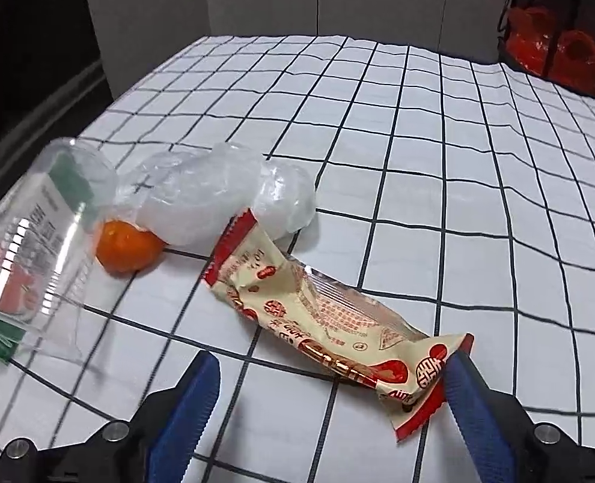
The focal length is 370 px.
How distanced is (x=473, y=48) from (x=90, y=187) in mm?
1064

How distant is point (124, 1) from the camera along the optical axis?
633 millimetres

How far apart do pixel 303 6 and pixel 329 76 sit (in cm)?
78.9

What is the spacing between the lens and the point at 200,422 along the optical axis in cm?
9.4

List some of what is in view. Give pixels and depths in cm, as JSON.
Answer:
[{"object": "checked worktop", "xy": [571, 198], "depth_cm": 21.3}, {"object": "crinkled red-and-cream snack wrapper", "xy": [324, 318], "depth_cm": 14.2}]

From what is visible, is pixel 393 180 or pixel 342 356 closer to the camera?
pixel 342 356

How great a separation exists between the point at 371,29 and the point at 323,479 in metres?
1.09

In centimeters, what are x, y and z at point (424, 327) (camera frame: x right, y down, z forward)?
(5.6, 3.8, 15.5)

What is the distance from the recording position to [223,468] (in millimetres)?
120

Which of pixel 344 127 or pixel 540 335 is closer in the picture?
pixel 540 335

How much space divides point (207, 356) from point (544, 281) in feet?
0.56

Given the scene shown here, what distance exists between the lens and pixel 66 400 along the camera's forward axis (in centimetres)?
13.9

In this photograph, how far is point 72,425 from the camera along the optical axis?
13.1cm

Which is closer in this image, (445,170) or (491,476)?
(491,476)

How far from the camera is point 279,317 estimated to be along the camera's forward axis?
141 mm

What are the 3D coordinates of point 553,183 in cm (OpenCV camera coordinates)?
(18.7, -4.7, 22.3)

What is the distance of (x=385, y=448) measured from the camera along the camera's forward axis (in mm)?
121

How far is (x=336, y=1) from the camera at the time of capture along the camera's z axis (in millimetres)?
885
